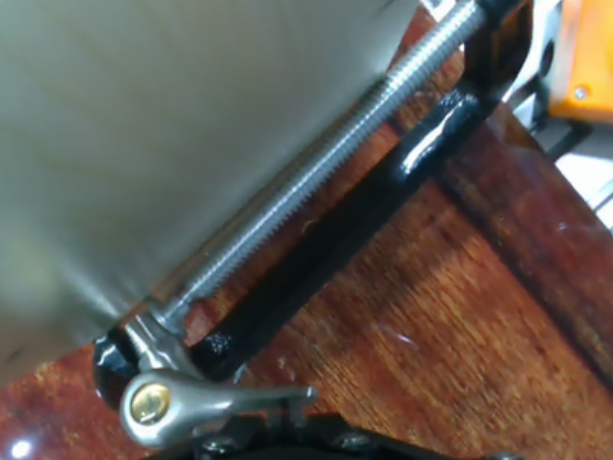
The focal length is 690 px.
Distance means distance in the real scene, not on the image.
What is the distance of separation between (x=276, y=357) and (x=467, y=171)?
0.542 ft

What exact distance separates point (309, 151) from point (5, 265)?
0.674 ft

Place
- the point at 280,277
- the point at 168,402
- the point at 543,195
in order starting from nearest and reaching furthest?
1. the point at 168,402
2. the point at 280,277
3. the point at 543,195

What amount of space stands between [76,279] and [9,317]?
0.071ft

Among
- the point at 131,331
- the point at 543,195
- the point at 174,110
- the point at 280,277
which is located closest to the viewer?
the point at 174,110

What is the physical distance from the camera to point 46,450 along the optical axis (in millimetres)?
428

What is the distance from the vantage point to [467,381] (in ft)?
1.396

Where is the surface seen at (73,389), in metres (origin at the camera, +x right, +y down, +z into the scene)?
(-0.145, 0.099, 0.428)

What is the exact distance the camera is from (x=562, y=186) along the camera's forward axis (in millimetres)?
425

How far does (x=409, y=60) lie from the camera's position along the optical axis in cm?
30.5

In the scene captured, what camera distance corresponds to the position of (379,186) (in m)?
0.382

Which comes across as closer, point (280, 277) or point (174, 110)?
point (174, 110)

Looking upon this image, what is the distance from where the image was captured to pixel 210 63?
0.101 metres

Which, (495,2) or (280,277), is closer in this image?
(495,2)

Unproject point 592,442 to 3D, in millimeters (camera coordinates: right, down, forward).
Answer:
(175, 130, 424)

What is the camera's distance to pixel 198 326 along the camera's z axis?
1.398ft

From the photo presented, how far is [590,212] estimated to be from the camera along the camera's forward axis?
16.72 inches

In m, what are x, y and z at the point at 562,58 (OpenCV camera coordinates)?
(0.140, -0.094, 0.381)

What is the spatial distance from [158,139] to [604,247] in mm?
374

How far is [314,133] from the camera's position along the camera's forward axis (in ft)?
0.940

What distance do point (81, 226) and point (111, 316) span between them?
150mm
